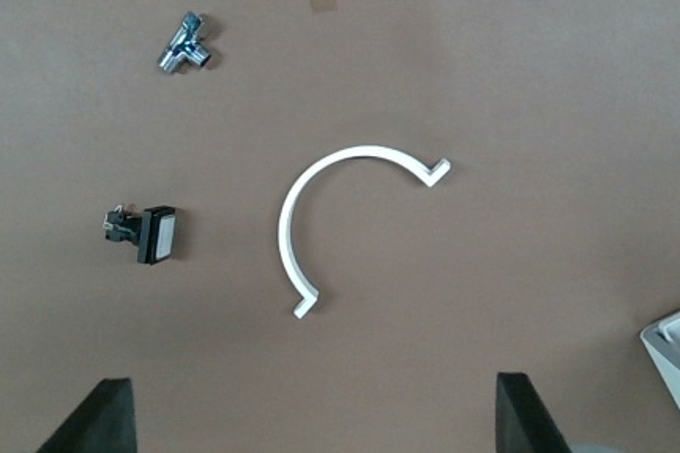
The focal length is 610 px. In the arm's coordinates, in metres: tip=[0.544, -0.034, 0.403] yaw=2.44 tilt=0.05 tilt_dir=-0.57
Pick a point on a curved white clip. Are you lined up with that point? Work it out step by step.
Curved white clip: at (368, 150)
Going straight down, the gripper lands at: (369, 181)
Offset right in the picture ≈ 0.000 m
Offset up in the picture ≈ 0.029 m
Picture right, in the arm's axes = (cos(yaw), sin(yaw)) = (cos(2.44), sin(2.44)) = (-0.764, 0.645)
Picture up, in the arm's axes = (-sin(yaw), cos(yaw)) = (-0.645, -0.764)
Move = offset right × picture right + offset up × picture up = 0.000 × (-0.764, 0.645) + 0.029 × (-0.645, -0.764) = (-0.019, -0.022) m
Target = tip + move = (0.544, -0.034) + (-0.019, -0.022) = (0.525, -0.056) m
Distance to move = √((-0.019)² + (-0.022)²) = 0.029 m
Lined up (within 0.02 m)? 0.029 ≥ 0.02, so no
